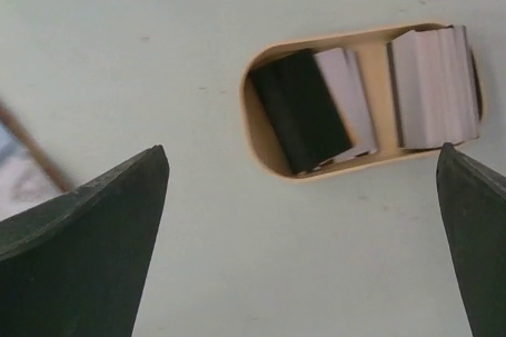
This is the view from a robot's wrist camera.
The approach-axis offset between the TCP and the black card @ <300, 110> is 5.7 in.
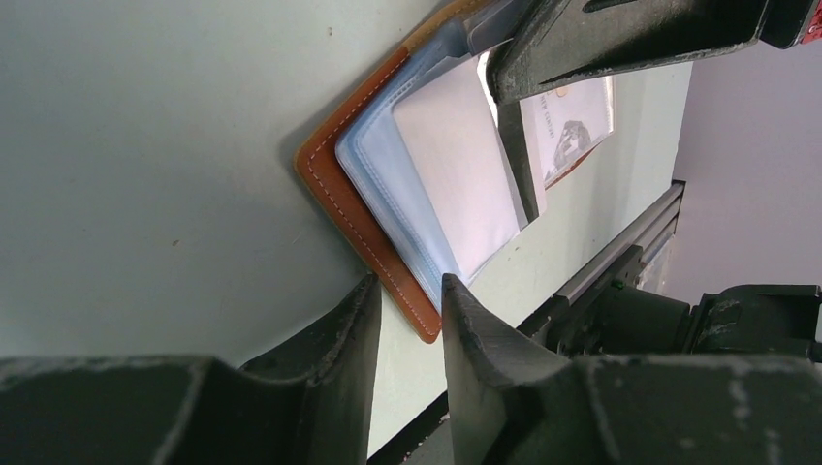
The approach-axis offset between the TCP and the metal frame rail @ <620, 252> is 6.2 in.
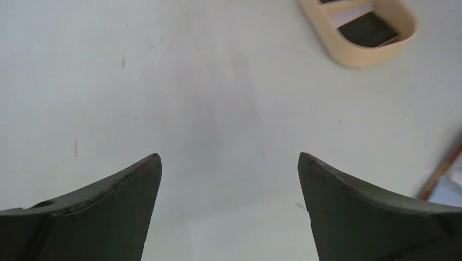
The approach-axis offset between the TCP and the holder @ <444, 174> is 1.6 in.
